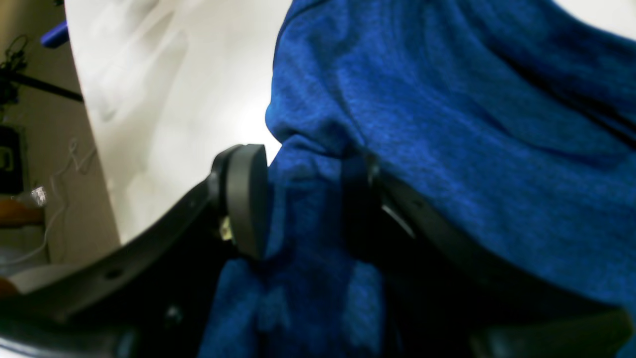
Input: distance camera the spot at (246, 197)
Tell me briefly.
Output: Close to 8.3 centimeters.
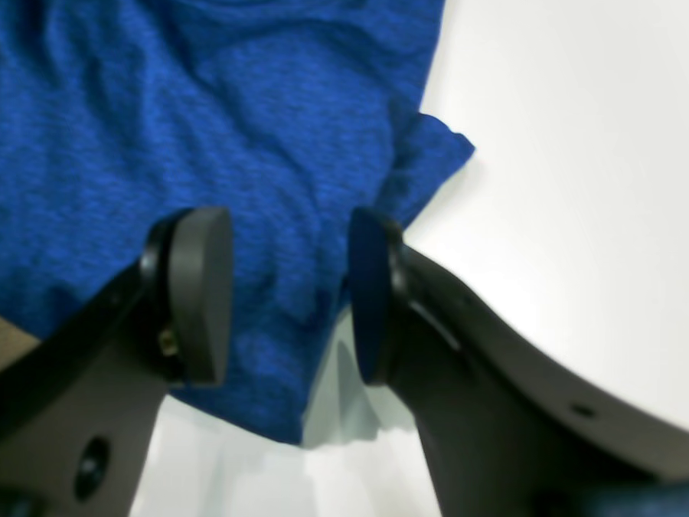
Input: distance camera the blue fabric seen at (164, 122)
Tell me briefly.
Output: Close to 17.6 centimeters.
